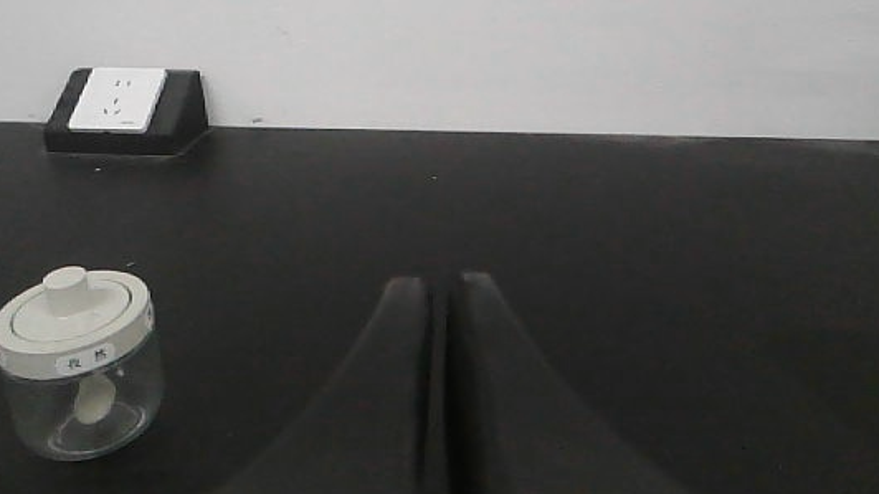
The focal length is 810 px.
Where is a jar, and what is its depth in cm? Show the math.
Position in the image: (76, 362)
Endpoints: (58, 268), (105, 455)
Size in the image = √((105 - 58)² + (455 - 268)²) = 193 px
Actual size ≈ 10.7 cm
Distance = focal length · actual size / size in the image = 810 · 10.7 / 193 = 44.9 cm
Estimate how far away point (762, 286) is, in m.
0.614
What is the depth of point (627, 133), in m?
0.906
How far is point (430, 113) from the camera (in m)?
0.922
